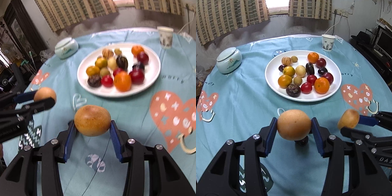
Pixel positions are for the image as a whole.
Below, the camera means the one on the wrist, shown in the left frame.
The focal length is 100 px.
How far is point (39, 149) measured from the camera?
0.205 feet

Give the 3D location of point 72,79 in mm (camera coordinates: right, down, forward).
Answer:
(-91, -66, 329)

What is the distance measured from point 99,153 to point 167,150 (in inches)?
5.49

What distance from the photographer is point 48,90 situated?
0.149 metres

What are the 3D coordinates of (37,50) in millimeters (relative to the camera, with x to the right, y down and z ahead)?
(-980, -788, 1227)

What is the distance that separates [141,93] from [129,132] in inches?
3.88

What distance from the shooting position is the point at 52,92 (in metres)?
0.153

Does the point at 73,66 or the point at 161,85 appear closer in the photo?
the point at 161,85

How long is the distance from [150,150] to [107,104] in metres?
0.169

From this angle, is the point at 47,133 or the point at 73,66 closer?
the point at 47,133

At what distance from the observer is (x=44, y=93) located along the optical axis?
14.3cm

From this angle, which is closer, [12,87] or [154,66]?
[154,66]

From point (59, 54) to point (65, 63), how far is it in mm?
67

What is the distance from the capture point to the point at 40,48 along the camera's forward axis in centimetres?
122.8

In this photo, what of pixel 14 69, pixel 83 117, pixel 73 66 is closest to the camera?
pixel 83 117

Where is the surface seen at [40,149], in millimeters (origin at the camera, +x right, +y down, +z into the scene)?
(-48, 44, 62)

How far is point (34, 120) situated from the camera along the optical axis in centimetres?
28.2

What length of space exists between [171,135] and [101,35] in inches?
23.13

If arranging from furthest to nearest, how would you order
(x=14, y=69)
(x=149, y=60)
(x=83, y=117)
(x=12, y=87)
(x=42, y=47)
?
(x=12, y=87)
(x=14, y=69)
(x=42, y=47)
(x=149, y=60)
(x=83, y=117)

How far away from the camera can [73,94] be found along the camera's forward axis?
0.285 metres

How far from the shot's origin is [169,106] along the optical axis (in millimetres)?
172

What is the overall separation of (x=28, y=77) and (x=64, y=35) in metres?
1.777

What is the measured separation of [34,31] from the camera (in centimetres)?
100.8
